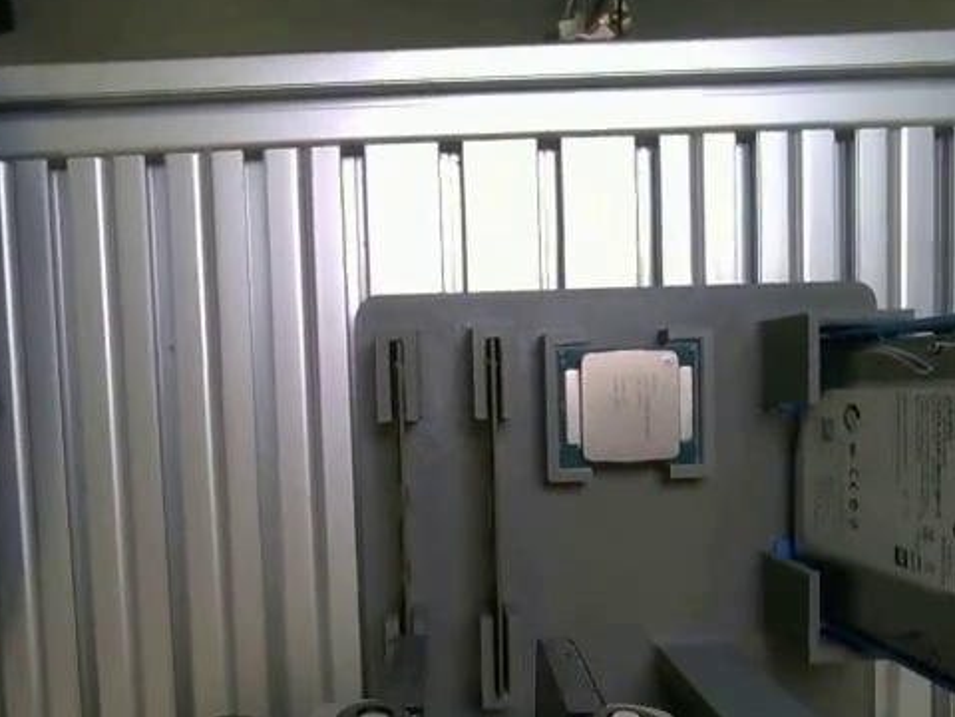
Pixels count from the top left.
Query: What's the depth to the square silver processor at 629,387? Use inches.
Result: Approximately 11.7 inches.
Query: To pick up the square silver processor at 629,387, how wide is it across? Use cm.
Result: Looks like 3.7 centimeters.
